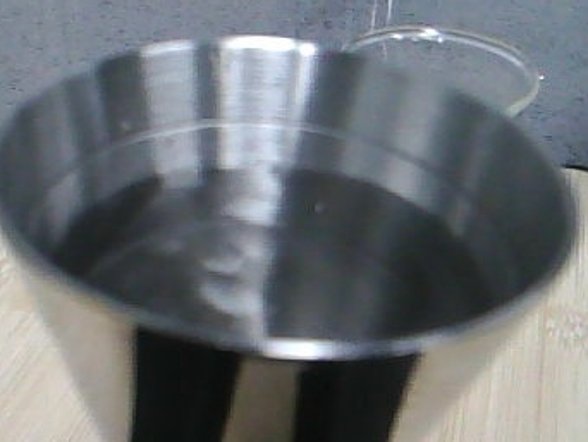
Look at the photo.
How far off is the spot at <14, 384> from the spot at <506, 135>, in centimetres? 15.3 cm.
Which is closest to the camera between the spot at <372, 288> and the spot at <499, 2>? The spot at <372, 288>.
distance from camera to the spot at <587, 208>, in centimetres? 27.9 cm.
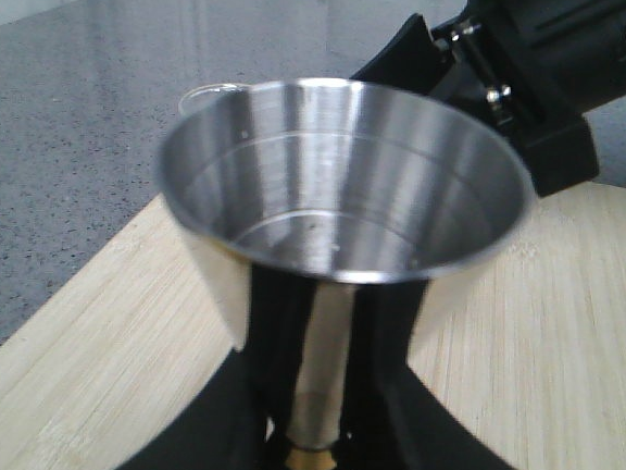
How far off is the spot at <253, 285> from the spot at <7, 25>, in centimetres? 60.9 cm.
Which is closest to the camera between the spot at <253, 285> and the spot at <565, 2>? The spot at <253, 285>.
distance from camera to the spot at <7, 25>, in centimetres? 54.3 cm.
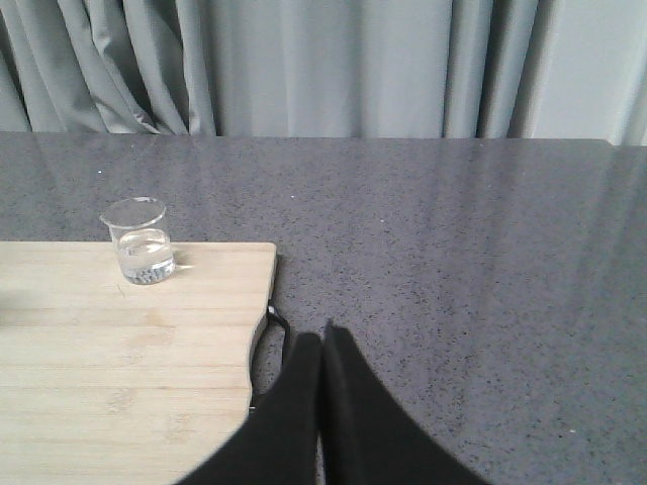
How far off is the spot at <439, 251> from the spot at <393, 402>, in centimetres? 43.2 cm.
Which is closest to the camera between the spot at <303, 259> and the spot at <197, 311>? The spot at <197, 311>.
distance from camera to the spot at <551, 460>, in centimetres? 31.0 cm.
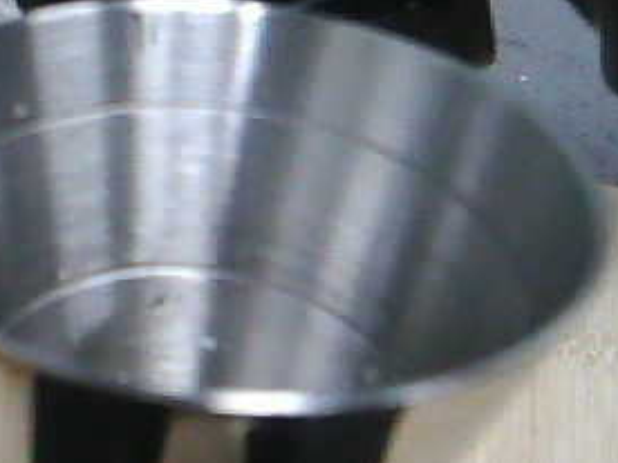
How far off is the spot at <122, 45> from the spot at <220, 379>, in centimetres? 3.4 cm.
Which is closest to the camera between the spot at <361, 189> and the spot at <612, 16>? The spot at <361, 189>.
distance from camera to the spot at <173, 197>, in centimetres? 9.6 cm.
